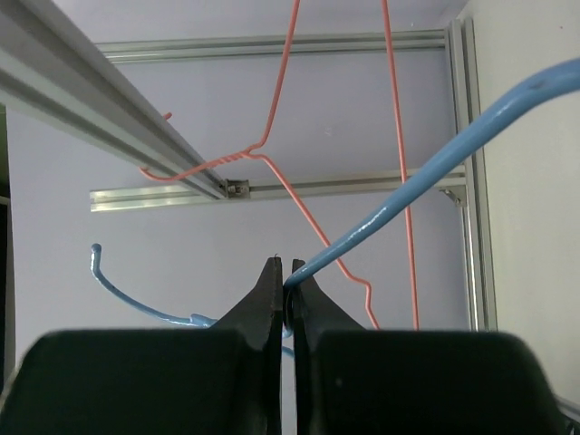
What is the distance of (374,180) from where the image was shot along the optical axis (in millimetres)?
665

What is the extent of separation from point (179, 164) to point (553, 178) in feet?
1.71

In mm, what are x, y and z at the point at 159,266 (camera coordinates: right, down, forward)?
(-266, 90, 700)

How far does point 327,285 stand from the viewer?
70.3cm

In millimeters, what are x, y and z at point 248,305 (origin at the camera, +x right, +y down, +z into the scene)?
(-12, 23, 95)

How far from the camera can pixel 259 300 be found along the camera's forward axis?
0.10 m

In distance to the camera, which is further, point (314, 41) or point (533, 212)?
point (314, 41)

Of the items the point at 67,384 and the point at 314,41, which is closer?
the point at 67,384

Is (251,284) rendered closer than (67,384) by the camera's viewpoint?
No

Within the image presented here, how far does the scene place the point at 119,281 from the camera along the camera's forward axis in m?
0.70

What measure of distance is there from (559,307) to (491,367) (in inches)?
24.47

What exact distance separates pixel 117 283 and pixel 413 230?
60.0cm

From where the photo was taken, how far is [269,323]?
83 millimetres

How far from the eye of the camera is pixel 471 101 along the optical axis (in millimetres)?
692

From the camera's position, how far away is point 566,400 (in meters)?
0.52

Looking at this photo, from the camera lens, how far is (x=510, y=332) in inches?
24.86

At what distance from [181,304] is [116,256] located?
162mm
